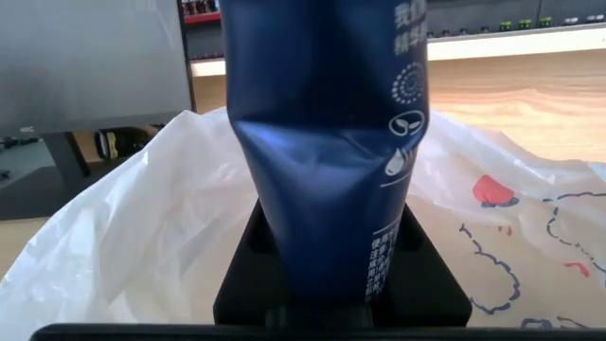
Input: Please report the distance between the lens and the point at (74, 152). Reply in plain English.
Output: The point at (74, 152) lies at roughly 50.9 centimetres from the camera.
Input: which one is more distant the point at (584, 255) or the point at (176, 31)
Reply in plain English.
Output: Given the point at (584, 255) and the point at (176, 31), the farther one from the lens is the point at (176, 31).
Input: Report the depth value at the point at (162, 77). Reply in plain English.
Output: The depth of the point at (162, 77) is 42.7 centimetres.
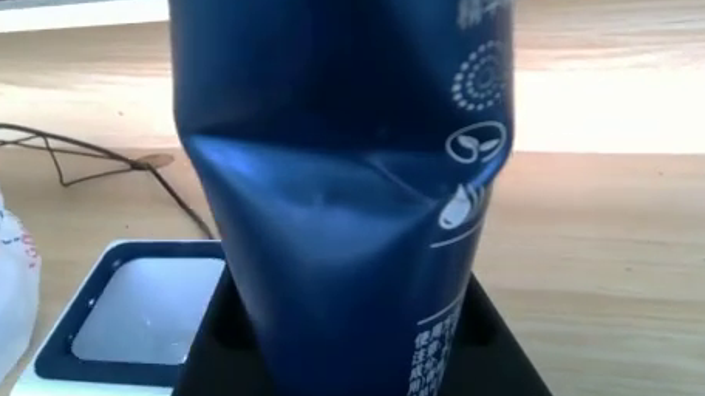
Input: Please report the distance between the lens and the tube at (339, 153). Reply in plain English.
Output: The tube at (339, 153) lies at roughly 5.0 centimetres from the camera.
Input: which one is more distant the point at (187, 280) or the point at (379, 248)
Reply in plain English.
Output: Given the point at (187, 280) and the point at (379, 248), the farther one from the lens is the point at (187, 280).
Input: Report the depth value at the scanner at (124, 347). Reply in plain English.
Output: The depth of the scanner at (124, 347) is 20.9 centimetres.
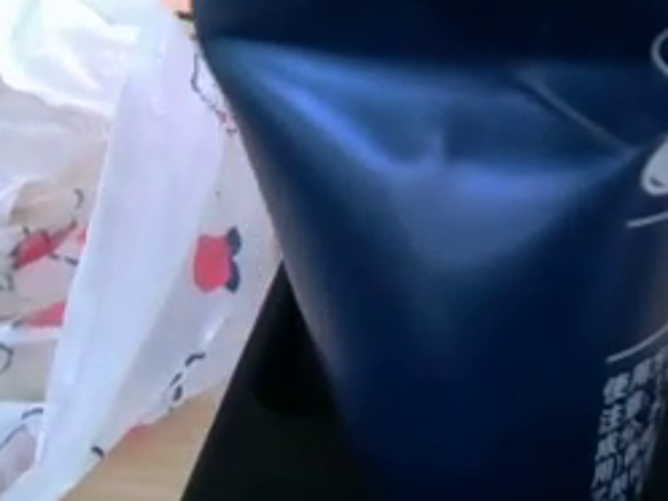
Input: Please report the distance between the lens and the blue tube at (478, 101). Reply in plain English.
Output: The blue tube at (478, 101) lies at roughly 4.9 centimetres from the camera.
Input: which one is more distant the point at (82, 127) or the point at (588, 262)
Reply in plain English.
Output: Given the point at (82, 127) and the point at (588, 262), the farther one from the lens is the point at (82, 127).
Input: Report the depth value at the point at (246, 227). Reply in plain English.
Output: The depth of the point at (246, 227) is 35.0 centimetres.
